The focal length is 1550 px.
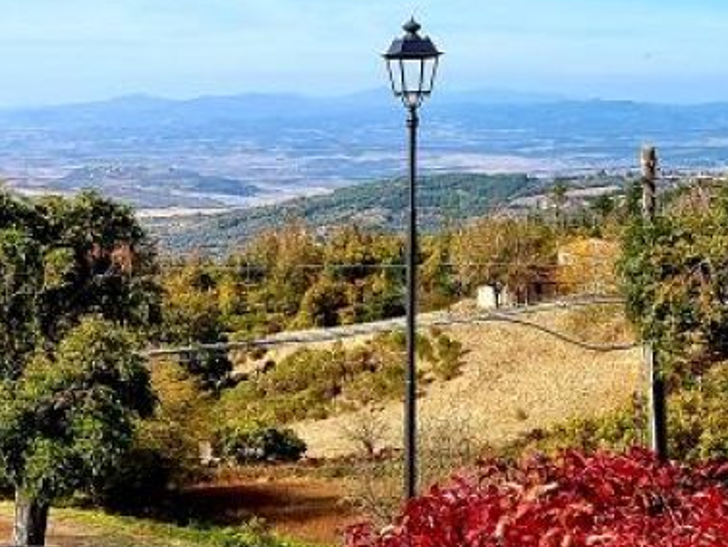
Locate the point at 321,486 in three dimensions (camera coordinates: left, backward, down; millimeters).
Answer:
(842, -30550, 4155)

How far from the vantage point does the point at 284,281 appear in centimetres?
5489

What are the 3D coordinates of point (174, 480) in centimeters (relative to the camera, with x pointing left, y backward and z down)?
(361, -2957, 396)

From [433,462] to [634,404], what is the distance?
826cm

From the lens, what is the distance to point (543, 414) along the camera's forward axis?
116 ft

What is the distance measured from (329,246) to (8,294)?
48707mm

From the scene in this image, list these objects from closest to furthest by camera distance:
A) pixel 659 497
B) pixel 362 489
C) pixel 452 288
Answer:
pixel 659 497, pixel 362 489, pixel 452 288

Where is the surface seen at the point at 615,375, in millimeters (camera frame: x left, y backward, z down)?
(-5779, -37275, 2383)

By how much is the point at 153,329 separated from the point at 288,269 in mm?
39561

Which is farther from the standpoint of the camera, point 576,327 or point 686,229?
point 576,327

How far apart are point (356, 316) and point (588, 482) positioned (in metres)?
45.2

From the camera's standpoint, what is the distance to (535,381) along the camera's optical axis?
38346 mm

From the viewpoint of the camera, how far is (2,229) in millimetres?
14190

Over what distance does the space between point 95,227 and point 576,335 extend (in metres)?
27.8

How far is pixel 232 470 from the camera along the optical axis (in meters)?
33.3

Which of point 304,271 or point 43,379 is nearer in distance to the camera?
point 43,379

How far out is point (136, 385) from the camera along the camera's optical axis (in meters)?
14.0

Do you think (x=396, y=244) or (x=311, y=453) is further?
(x=396, y=244)

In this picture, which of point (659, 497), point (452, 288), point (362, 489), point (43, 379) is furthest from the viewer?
point (452, 288)

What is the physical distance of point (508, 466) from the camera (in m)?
6.39

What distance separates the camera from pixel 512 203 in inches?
3112

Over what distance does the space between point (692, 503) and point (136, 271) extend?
982 centimetres

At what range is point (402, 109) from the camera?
11.2m
